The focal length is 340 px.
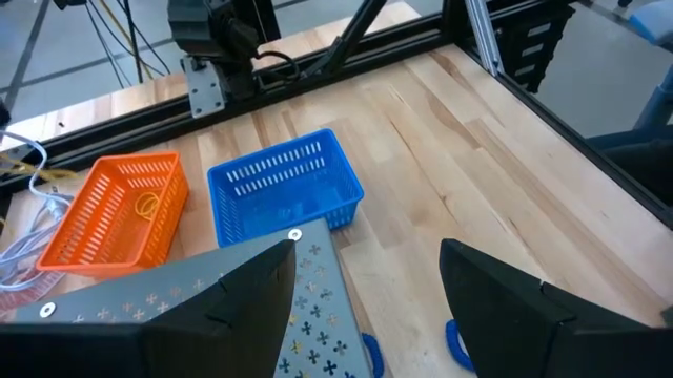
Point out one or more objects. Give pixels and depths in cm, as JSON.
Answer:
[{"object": "blue basket", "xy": [284, 189], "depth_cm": 42.8}, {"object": "orange-red basket", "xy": [110, 214], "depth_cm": 42.9}]

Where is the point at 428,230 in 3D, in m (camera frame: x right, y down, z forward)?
(0.098, 0.042, 0.377)

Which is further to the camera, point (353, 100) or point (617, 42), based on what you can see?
point (617, 42)

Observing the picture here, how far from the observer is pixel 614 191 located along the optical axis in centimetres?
37.6

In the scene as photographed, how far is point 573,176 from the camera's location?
1.292 feet

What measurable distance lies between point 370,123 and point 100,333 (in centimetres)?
47.2

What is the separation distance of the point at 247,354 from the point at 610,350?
60mm

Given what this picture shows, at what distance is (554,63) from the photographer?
5.871 ft

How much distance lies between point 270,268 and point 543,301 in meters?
0.058

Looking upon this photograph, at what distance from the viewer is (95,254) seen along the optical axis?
40.1 centimetres

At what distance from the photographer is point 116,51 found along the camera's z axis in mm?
2449

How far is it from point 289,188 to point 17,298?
1.051 ft

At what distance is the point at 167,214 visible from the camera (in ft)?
1.281

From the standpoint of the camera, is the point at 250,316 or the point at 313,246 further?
the point at 313,246

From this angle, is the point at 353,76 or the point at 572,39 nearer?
the point at 353,76

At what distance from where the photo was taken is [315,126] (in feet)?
1.628

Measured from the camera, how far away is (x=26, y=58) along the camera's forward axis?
8.462 feet

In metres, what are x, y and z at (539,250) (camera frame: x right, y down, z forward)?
(0.206, 0.060, 0.348)
